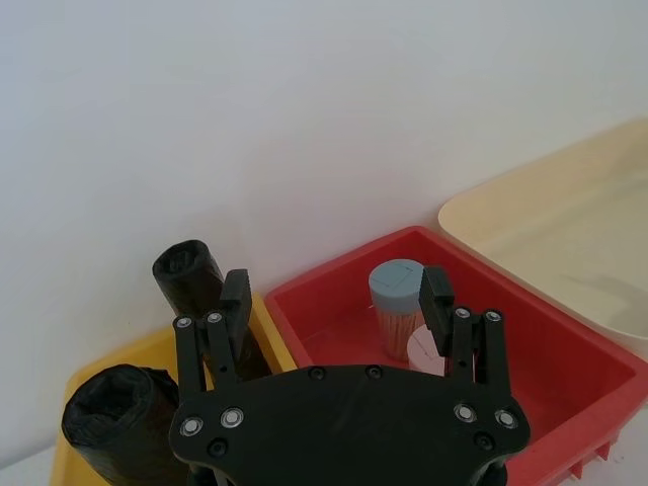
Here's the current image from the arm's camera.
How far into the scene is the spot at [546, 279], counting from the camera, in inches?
17.2 in.

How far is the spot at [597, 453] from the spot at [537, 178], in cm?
32.4 cm.

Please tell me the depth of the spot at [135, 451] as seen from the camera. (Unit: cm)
17.7 cm.

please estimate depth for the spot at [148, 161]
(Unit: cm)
31.2 cm.

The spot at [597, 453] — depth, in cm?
27.5 cm.

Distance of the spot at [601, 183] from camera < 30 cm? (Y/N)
N.

